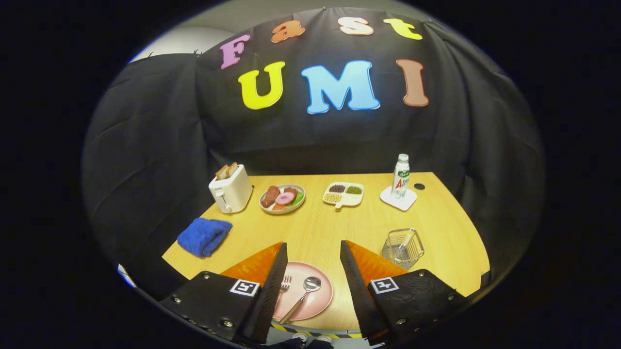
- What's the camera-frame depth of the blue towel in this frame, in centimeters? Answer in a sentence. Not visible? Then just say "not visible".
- The image puts the blue towel at a depth of 36.5 centimeters.
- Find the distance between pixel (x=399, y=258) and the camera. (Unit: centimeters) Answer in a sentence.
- Judging by eye, pixel (x=399, y=258) is 30.8 centimeters from the camera.
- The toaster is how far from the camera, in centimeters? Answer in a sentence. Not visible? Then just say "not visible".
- The z-distance from the camera to the toaster is 52.5 centimeters.
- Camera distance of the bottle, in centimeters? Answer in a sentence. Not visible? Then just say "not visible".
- The scene depth at the bottle is 49.6 centimeters.
